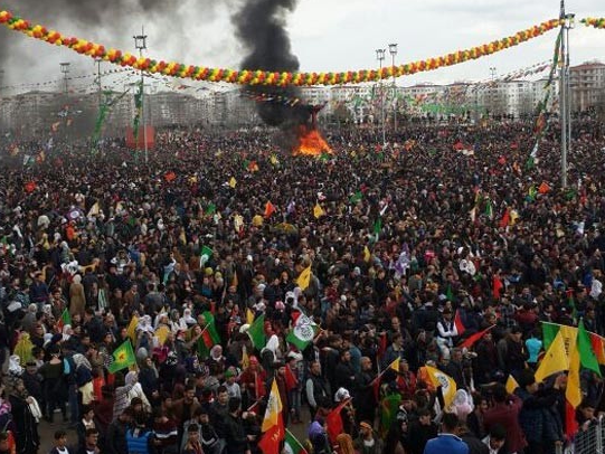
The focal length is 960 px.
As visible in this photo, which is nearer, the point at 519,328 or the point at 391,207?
the point at 519,328

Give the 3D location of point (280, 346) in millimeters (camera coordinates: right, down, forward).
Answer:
(-284, 1511, 12232)

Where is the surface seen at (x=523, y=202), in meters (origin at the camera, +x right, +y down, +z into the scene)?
(5.78, -0.63, 24.98)

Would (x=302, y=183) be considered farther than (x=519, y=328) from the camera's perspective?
Yes

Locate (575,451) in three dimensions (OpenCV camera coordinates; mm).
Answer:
(2178, 1788, 7681)

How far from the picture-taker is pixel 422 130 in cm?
7332

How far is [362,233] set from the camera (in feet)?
70.4

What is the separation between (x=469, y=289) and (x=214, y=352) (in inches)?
219

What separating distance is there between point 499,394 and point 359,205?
18321 millimetres

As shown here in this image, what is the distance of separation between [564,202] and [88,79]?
50.7 metres

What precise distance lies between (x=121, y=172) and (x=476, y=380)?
30537 mm

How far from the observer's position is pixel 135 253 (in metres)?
18.9

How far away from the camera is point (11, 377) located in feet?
36.7

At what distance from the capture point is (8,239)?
21.6m

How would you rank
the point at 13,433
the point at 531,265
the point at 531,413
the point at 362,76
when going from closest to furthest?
the point at 531,413, the point at 13,433, the point at 531,265, the point at 362,76

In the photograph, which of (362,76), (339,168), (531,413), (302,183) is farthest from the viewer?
(339,168)

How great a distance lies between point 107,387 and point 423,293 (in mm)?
5056

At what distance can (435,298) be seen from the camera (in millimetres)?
13393

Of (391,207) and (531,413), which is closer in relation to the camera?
(531,413)

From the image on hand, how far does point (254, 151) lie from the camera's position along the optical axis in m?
57.8

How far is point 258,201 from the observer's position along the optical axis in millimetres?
26395

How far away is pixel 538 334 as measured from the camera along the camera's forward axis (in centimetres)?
1198

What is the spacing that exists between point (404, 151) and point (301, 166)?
9.79 metres
